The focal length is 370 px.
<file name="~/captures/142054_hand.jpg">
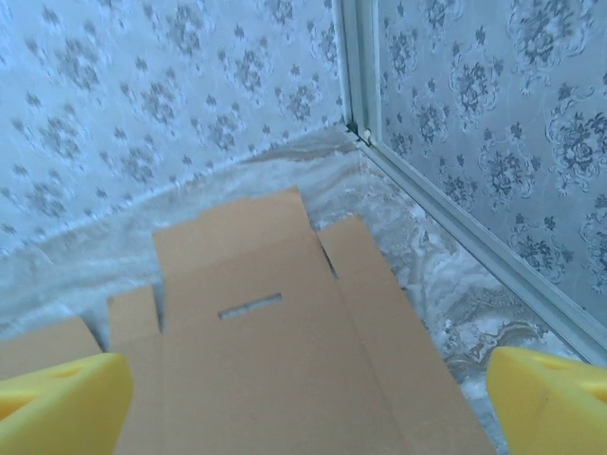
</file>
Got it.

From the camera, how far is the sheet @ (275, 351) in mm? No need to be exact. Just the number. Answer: 299
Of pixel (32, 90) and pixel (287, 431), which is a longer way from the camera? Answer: pixel (32, 90)
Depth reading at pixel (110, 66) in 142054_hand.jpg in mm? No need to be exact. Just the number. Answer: 395
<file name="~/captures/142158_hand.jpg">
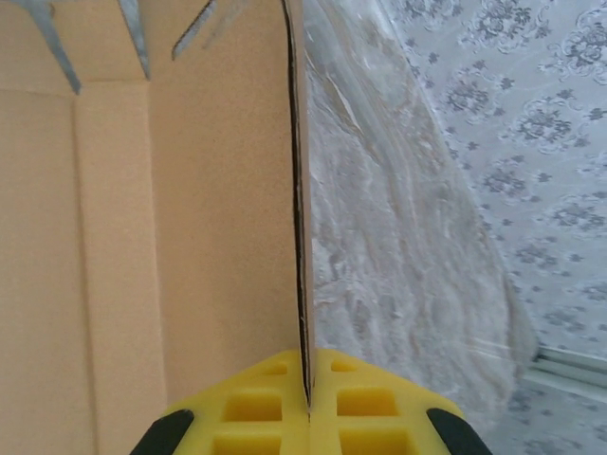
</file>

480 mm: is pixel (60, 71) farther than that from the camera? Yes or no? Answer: No
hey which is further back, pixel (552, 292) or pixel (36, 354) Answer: pixel (552, 292)
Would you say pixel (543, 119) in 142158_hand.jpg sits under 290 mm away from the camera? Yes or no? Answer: No
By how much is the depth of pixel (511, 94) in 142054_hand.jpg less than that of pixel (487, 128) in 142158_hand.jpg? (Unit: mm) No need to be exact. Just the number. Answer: 130
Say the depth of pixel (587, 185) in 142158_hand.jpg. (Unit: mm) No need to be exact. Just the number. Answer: 390
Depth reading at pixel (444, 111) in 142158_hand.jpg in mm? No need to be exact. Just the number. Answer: 455
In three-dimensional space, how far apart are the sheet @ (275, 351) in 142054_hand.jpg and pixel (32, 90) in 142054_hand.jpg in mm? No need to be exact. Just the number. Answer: 364
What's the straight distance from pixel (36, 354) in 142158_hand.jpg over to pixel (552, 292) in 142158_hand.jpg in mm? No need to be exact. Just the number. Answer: 579
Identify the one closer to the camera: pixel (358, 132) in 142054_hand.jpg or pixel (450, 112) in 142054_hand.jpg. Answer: pixel (450, 112) in 142054_hand.jpg
